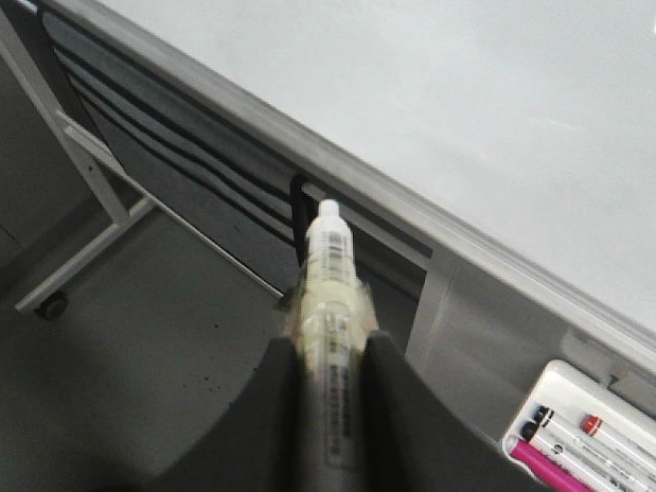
Based on this photo, what's the distance between the white marker at (x=330, y=267) and point (x=87, y=99)? (Unit: m) 0.633 meters
Estimate the distance between the camera and point (x=213, y=392). (Unit: m) 1.091 meters
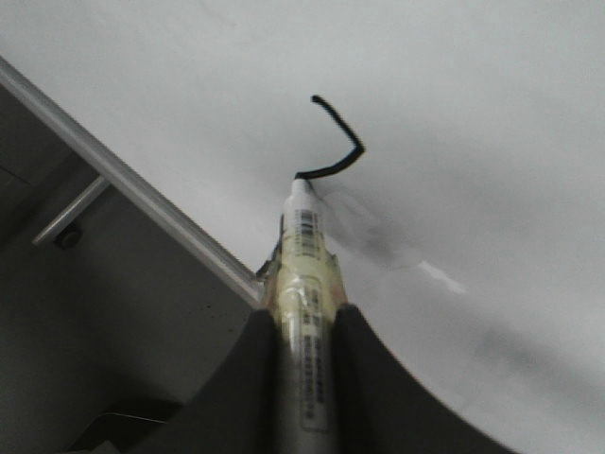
Based on this photo, what's the distance between the marker at (x=305, y=283) and point (x=7, y=266)? (Unit: m) 1.286 meters
Estimate the distance between the camera and point (x=159, y=221). (Unit: m) 0.252 meters
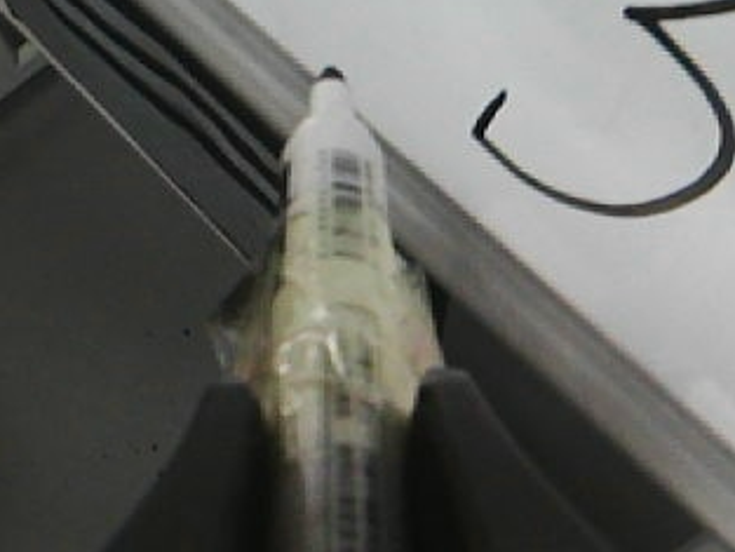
Based on this photo, what's the distance between point (x=106, y=193) and the marker at (x=346, y=247)? (Unit: m) 1.099 meters
Estimate the distance between the camera and the marker at (x=346, y=247). (Unit: m) 0.135 meters
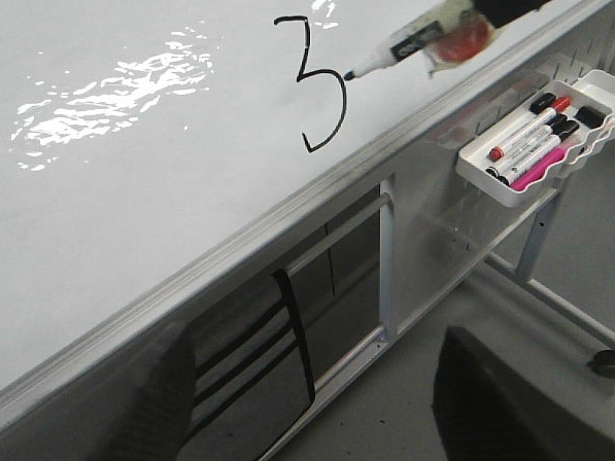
Based on this photo, what's the distance between point (x=199, y=392) and point (x=391, y=240)? (Unit: m) 0.247 meters
Estimate the distance between the camera and the marker at (x=410, y=47). (Unit: m) 0.249 meters
